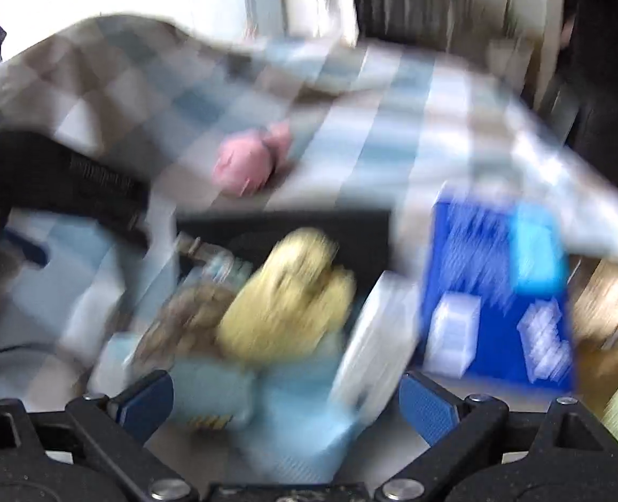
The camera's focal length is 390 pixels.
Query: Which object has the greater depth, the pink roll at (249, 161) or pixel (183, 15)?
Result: The farther one is pixel (183, 15).
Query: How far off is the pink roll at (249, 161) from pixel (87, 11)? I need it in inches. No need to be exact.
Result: Straight line: 120 in.
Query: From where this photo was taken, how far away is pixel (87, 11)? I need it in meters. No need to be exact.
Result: I'd say 2.28 m.
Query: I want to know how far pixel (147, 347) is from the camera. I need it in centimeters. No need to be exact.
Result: Roughly 20 cm from the viewpoint.
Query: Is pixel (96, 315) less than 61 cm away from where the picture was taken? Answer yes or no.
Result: yes
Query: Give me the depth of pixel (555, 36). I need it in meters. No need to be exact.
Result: 0.91 m.
